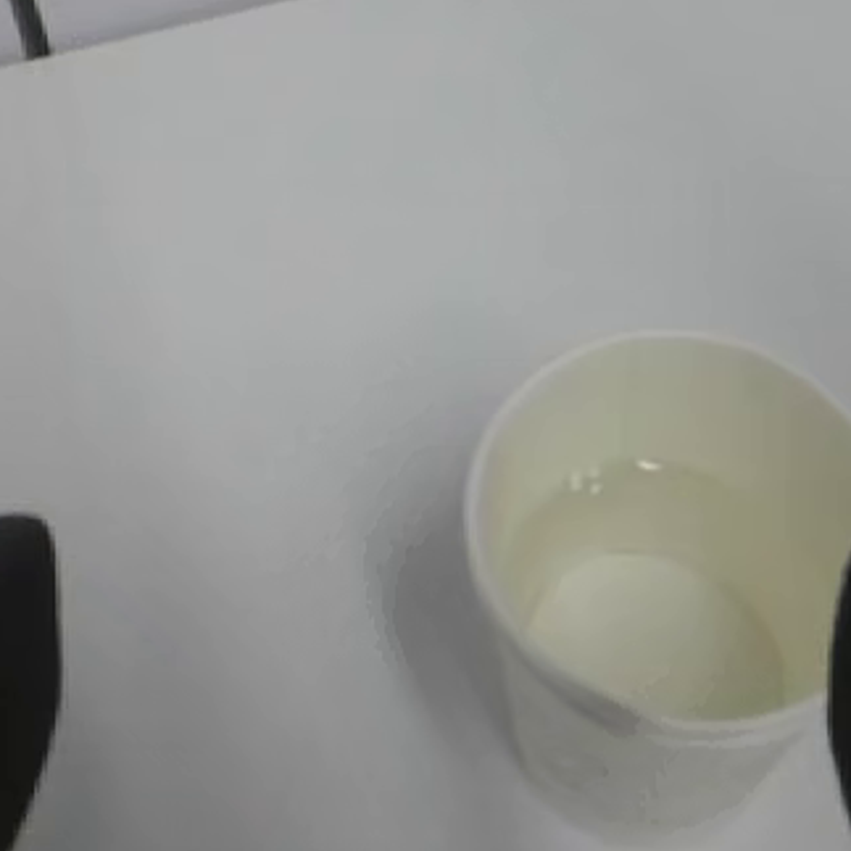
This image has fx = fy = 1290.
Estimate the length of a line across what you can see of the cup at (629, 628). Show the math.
Real size ≈ 9.7 cm
Opposite edges: (558, 806), (743, 347)
Size in pixels = √((743 - 558)² + (806 - 347)²) = 495 px
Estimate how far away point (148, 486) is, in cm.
31.4
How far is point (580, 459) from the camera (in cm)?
25.6
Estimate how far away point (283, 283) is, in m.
0.361
